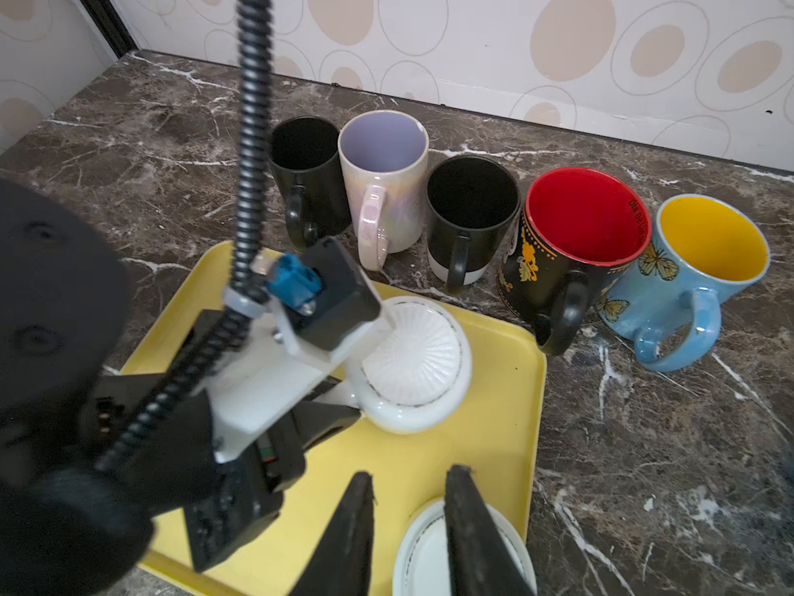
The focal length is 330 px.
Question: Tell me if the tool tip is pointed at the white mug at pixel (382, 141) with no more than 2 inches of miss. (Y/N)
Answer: N

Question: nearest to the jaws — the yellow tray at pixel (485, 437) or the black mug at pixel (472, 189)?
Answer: yellow tray

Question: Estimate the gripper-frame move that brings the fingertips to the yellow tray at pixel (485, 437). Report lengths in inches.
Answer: right: 2.8, down: 6.0, forward: 5.9

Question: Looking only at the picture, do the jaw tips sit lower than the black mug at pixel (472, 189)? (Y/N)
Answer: Y

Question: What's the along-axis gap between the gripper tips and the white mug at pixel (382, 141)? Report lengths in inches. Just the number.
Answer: 12.5

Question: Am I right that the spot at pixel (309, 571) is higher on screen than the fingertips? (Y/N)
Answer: N

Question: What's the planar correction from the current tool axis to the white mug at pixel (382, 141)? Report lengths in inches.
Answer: left: 0.9, up: 2.5

